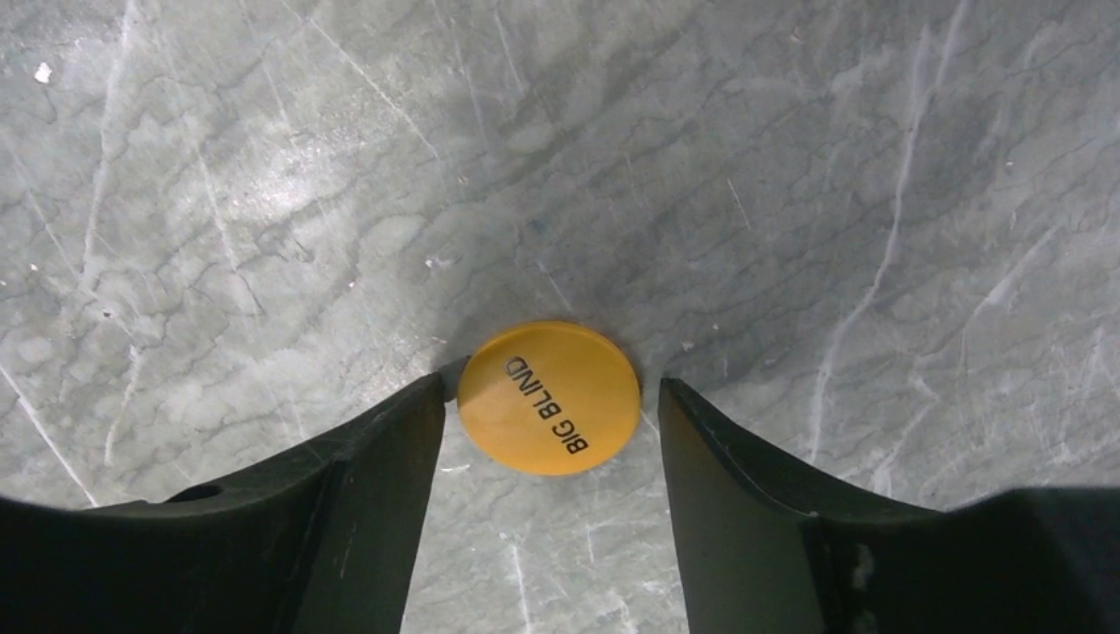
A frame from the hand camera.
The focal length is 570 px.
**Question:** Grasp planning: width of the yellow BIG BLIND button in mm? Roughly is fine.
**Answer:** 48 mm

**Question:** Compute the depth of the yellow BIG BLIND button in camera coordinates. Report lengths in mm. Roughly is fine.
**Answer:** 150 mm

